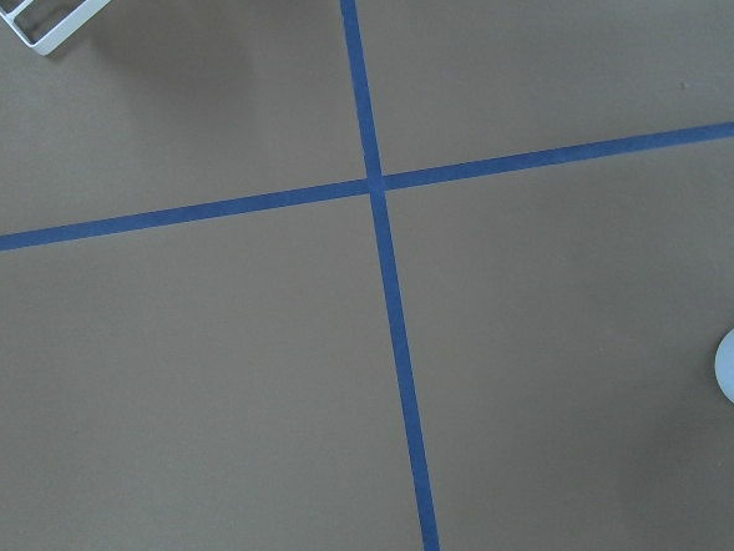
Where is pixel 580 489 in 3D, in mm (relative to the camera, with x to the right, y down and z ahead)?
(134, 134, 365)

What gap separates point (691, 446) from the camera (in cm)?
36.4

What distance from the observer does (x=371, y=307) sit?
0.371 meters

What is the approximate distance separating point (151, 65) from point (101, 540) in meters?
0.309

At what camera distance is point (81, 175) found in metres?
0.379

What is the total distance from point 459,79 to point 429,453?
24.0 centimetres

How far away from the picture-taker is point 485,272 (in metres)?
0.370

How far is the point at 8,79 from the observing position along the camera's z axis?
382mm

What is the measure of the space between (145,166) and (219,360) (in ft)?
0.445

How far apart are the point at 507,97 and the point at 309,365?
0.703 feet

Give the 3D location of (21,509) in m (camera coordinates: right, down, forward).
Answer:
(-0.223, 0.151, 0.374)

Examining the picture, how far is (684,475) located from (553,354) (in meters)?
0.111

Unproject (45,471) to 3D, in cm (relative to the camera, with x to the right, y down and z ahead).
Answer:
(-20.7, 12.7, 37.4)

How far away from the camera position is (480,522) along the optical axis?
36.6cm

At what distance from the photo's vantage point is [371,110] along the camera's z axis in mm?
374

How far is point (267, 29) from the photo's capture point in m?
0.378

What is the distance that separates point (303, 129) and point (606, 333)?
0.233 m

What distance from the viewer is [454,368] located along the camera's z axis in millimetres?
369
